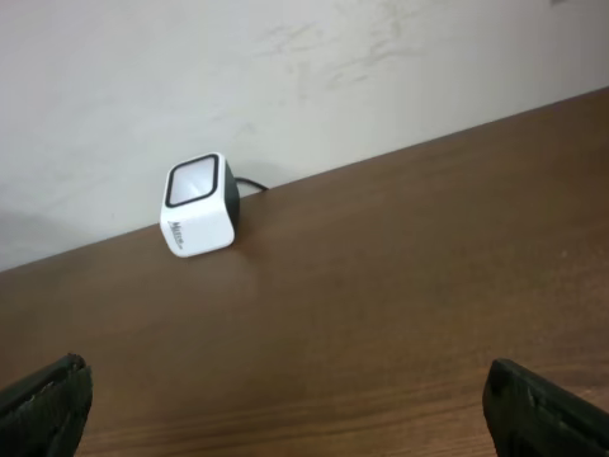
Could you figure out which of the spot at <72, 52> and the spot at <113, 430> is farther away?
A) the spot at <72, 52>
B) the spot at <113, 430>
A
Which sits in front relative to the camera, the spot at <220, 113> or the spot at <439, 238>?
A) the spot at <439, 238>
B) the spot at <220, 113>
A
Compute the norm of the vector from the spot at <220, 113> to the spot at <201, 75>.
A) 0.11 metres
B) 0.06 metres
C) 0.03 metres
B
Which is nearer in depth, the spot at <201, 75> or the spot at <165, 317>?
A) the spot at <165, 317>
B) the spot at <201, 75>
A
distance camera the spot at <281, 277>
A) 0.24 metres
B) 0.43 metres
B
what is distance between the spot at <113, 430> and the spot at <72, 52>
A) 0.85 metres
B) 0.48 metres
B
